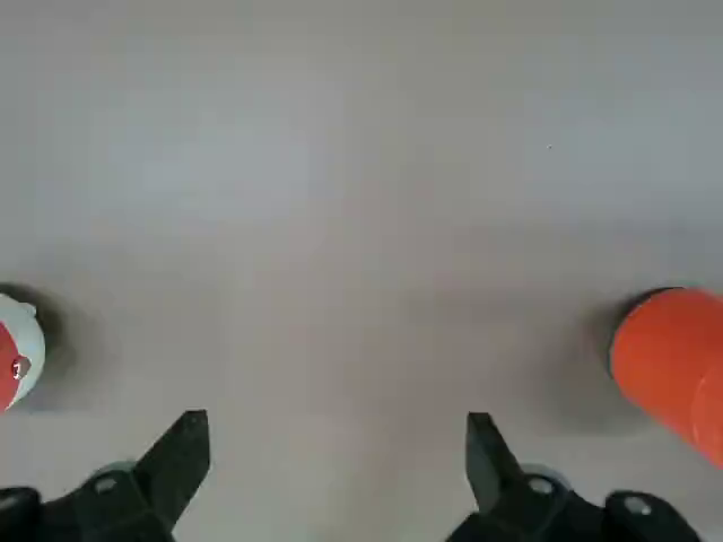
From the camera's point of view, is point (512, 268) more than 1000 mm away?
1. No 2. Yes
1. No
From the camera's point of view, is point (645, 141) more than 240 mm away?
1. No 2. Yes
2. Yes
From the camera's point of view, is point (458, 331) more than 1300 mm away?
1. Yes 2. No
2. No
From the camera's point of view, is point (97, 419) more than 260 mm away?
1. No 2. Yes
2. Yes
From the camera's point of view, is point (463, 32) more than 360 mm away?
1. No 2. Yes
2. Yes
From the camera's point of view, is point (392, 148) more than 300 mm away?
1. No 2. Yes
2. Yes
